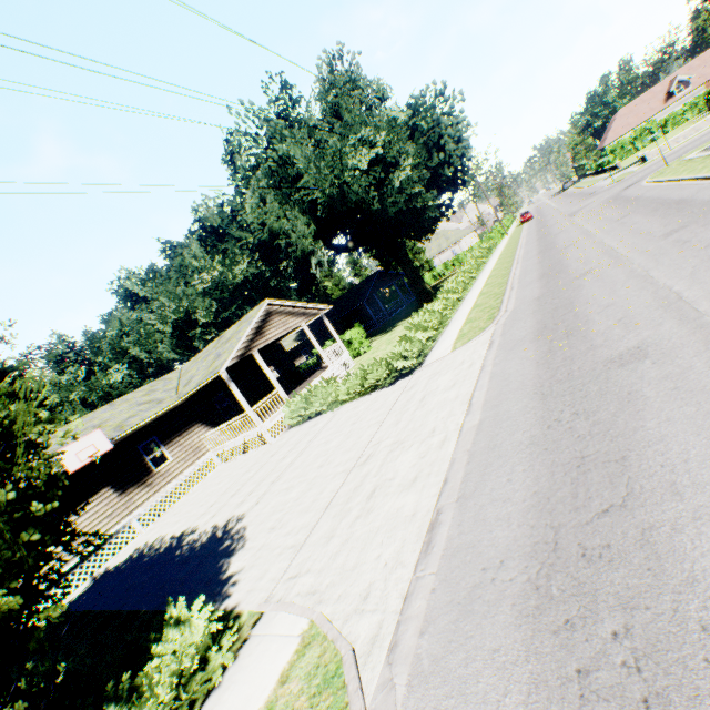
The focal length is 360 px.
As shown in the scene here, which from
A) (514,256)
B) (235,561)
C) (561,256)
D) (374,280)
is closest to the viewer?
(235,561)

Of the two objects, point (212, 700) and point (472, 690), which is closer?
point (472, 690)

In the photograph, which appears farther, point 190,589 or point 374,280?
point 374,280

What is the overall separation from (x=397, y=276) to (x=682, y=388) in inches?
1729

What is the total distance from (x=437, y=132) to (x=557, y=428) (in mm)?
27348

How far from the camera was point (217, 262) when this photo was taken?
45.0 metres

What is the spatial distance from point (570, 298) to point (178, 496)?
19.9 metres

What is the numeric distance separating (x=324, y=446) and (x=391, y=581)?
7.81 meters

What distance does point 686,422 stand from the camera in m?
4.67

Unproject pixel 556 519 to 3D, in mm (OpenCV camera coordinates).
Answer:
(2539, 2077, 4477)

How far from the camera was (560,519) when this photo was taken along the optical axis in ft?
14.6

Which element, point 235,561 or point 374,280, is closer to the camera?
point 235,561

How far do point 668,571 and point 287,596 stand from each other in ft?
17.9

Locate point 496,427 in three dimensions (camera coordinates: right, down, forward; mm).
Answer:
(2875, 1477, 7215)

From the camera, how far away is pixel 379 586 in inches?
203

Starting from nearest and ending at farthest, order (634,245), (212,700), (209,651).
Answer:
(212,700), (209,651), (634,245)

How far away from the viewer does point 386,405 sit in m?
12.9

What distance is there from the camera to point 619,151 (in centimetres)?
5647

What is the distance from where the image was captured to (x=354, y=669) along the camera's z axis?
4.13 m

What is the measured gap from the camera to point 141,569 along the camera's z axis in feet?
40.1

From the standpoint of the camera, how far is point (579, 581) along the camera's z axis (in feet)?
12.0

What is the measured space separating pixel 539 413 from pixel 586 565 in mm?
3406

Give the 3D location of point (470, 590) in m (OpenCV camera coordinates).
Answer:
(1.40, 2.84, 4.27)
